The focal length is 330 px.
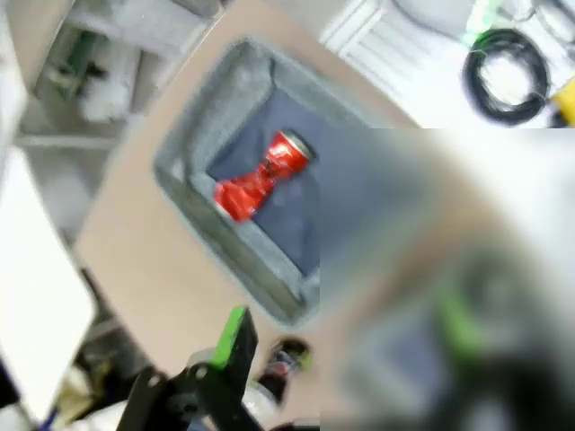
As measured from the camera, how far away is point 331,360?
1.312ft

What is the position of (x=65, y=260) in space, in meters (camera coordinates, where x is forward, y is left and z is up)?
(0.467, 0.364, -0.065)

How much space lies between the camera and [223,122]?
0.419m

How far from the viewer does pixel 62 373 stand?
489 mm

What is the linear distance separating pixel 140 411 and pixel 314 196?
0.336m

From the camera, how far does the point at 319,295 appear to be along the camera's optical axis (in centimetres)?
40.0

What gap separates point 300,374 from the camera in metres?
0.410

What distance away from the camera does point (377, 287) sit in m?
0.382

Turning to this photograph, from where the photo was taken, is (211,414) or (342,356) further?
(342,356)

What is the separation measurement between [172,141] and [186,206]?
3.45 inches

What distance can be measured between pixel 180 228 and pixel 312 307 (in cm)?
21.3

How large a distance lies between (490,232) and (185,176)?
1.346ft

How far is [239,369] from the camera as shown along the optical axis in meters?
0.110

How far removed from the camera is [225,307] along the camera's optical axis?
43.6cm

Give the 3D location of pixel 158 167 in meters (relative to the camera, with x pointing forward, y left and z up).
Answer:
(0.411, 0.162, 0.074)

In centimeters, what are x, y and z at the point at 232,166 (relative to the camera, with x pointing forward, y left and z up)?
(42.7, 6.4, 7.5)

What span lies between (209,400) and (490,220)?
393mm

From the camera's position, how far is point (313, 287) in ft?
1.317

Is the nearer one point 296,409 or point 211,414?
point 211,414

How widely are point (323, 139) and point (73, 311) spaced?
1.601 feet
